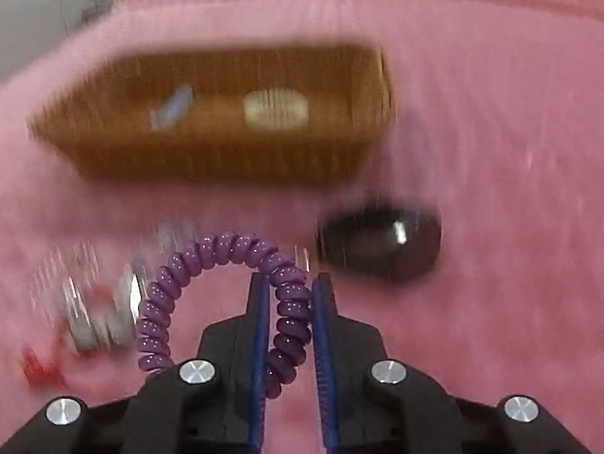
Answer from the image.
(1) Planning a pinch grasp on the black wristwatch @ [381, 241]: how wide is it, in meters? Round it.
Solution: about 0.04 meters
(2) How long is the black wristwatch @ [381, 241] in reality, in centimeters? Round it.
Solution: about 7 centimeters
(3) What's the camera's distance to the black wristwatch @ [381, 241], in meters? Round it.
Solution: about 0.23 meters
